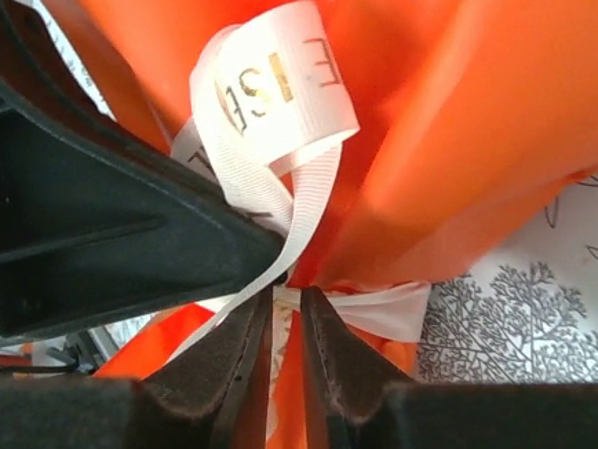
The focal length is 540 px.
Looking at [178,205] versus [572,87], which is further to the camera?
[178,205]

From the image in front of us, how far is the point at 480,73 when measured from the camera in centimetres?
8.9

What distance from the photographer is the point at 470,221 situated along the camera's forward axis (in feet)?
0.402

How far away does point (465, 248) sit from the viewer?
139 mm

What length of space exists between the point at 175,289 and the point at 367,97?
0.074 metres

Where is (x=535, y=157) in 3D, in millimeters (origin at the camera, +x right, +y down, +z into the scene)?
(43, -12, 99)

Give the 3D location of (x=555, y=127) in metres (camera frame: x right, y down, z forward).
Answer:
(0.044, -0.017, 0.093)

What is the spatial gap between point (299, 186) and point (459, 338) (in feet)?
0.270

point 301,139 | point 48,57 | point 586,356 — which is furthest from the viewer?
point 48,57

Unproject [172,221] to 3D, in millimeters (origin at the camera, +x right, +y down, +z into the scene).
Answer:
(-34, -1, 147)

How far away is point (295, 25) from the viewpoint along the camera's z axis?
10.9 centimetres

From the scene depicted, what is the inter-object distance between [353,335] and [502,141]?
0.147 ft

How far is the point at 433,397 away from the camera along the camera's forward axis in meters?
0.034

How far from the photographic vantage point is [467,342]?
0.555 ft

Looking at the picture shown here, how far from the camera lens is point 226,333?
0.104 m

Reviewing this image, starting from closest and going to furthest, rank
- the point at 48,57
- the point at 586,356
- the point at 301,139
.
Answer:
the point at 301,139 < the point at 586,356 < the point at 48,57

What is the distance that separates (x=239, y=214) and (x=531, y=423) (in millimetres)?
118

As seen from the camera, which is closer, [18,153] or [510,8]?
[510,8]

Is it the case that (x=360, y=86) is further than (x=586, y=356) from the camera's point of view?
No

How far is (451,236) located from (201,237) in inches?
2.57

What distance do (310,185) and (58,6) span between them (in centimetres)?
11.2

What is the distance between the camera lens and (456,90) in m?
0.092

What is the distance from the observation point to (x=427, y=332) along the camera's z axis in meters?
0.182
